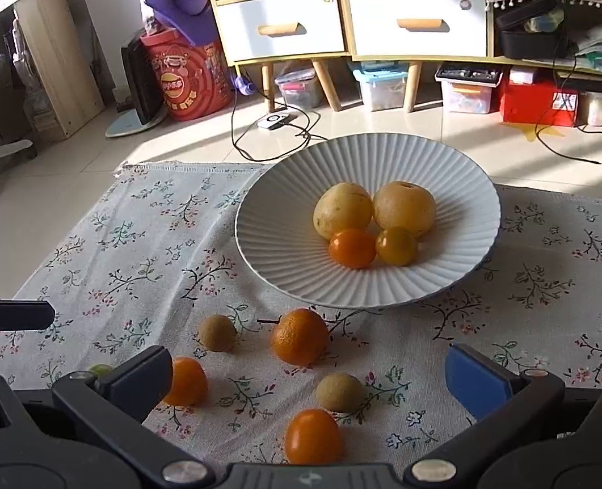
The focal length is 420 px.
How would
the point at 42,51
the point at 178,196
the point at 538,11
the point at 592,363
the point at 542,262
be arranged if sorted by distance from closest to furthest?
the point at 592,363 → the point at 542,262 → the point at 178,196 → the point at 538,11 → the point at 42,51

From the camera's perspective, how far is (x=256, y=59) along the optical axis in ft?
3.836

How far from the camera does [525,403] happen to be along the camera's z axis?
0.071 meters

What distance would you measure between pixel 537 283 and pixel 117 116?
178.9cm

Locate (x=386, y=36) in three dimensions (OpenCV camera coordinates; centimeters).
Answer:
(22.4, -55.5, 101.2)

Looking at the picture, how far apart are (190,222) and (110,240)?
0.308ft

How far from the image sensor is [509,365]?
0.241 m

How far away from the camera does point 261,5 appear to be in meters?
1.041

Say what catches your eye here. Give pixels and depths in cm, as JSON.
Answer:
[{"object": "mandarin", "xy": [299, 336], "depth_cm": 25.7}, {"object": "white ribbed plate", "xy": [267, 228], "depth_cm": 34.3}]

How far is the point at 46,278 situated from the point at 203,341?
0.224 m

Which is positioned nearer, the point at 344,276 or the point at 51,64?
the point at 344,276

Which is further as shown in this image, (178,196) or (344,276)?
(178,196)

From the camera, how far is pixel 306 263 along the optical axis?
0.318m

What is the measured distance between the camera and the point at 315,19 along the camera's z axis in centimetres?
103.2

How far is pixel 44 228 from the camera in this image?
112.0 centimetres

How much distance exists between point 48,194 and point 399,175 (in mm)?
1328

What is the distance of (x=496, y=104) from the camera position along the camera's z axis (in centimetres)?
110.5

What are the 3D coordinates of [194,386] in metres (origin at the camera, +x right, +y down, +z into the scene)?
(-0.069, 0.091, 0.256)
